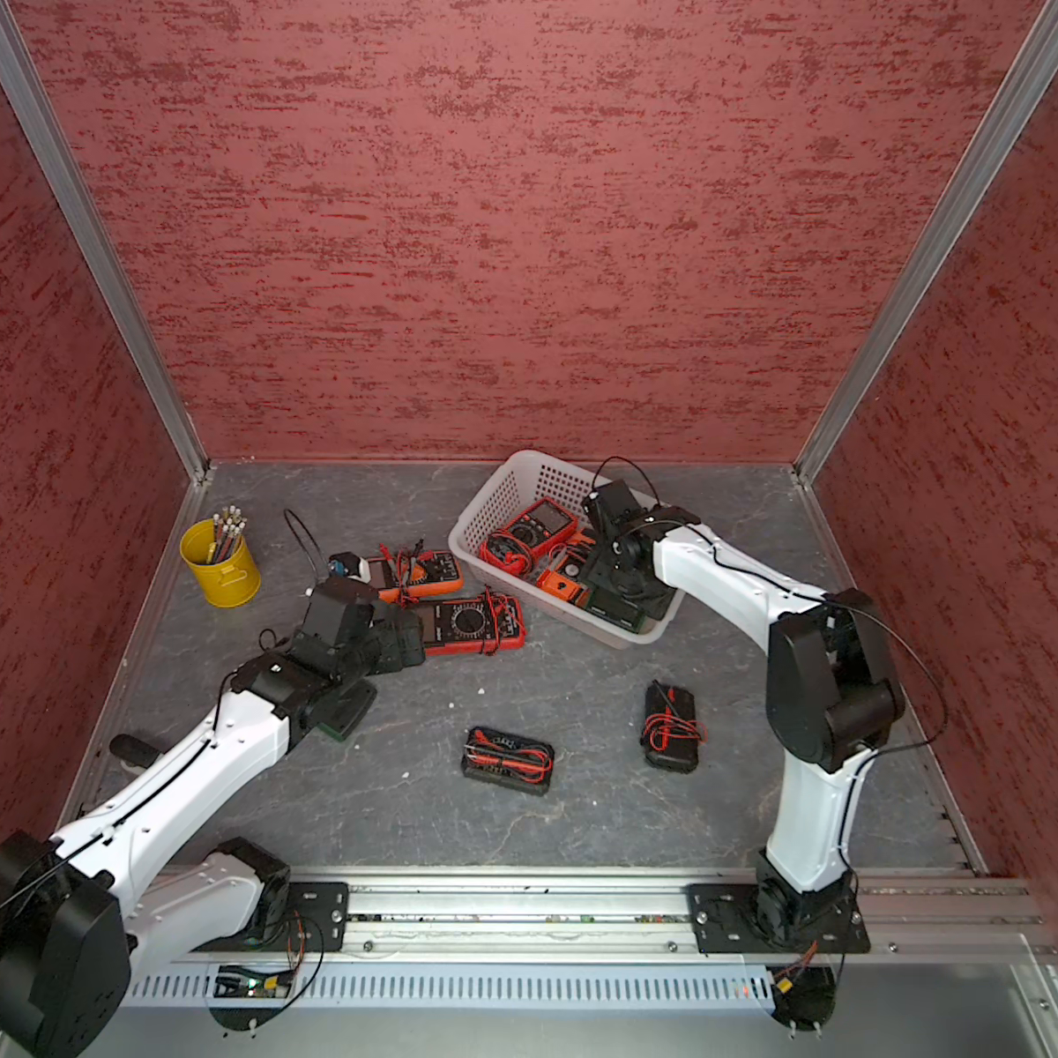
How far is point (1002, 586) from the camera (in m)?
0.813
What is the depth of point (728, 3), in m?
0.712
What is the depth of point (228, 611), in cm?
102.5
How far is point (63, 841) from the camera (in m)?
0.427
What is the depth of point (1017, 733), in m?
0.795
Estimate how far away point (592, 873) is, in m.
0.803
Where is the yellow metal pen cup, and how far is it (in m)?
(233, 582), 0.972 m
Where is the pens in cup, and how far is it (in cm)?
(229, 522), 91.2 cm
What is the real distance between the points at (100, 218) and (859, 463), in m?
1.264
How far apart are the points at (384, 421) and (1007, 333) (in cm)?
92.7
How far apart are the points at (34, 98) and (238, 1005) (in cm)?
109.1
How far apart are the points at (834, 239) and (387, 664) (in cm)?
86.9
